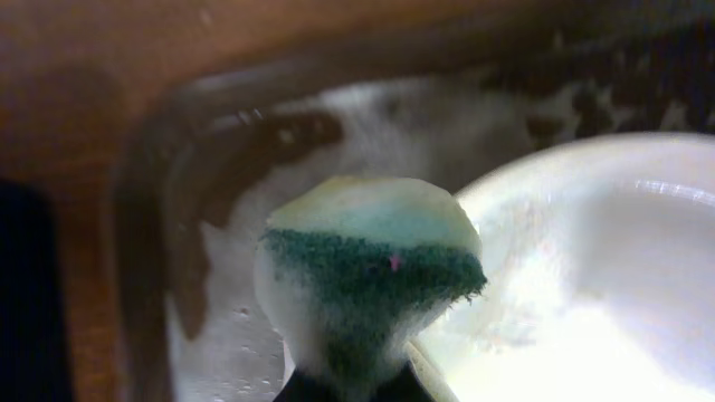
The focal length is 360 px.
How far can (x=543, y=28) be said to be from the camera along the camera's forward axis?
131 mm

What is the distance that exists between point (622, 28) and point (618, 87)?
0.02 meters

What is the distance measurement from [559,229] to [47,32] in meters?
0.23

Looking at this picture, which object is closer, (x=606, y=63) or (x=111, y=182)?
(x=606, y=63)

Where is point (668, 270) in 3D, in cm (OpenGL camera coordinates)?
(10.1, -2.2, -11.7)

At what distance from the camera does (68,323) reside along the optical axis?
5.95 inches

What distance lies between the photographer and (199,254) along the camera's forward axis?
5.67 inches

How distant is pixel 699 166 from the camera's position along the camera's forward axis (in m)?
0.12

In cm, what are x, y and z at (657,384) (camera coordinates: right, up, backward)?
(9.7, -5.9, -11.6)

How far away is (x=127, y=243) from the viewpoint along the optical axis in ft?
0.49

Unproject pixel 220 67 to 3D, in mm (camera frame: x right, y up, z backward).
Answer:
(-57, 56, -150)

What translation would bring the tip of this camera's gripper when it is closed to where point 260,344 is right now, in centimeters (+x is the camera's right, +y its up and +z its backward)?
(-3.7, -2.1, -4.3)

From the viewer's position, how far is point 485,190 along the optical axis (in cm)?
12.9

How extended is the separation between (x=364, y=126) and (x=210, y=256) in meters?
0.08

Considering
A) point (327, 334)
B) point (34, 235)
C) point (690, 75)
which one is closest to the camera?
point (327, 334)

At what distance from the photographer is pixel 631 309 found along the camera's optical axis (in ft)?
0.39

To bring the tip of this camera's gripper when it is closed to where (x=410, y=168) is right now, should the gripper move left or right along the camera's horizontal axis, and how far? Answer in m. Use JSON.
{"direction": "right", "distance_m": 0.020}

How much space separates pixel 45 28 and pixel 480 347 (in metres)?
0.23

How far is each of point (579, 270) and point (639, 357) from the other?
3.3 cm

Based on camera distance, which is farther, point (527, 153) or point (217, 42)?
point (217, 42)

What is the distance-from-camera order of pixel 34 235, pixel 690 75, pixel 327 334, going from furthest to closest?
pixel 34 235
pixel 690 75
pixel 327 334

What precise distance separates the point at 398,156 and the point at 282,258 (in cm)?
7.6

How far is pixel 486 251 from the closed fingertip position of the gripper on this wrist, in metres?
0.06

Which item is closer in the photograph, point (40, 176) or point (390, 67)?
point (390, 67)

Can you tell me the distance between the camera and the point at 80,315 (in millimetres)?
151

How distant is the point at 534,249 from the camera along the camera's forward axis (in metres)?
0.12

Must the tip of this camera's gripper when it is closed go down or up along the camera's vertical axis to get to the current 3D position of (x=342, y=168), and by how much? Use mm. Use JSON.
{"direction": "up", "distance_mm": 47}
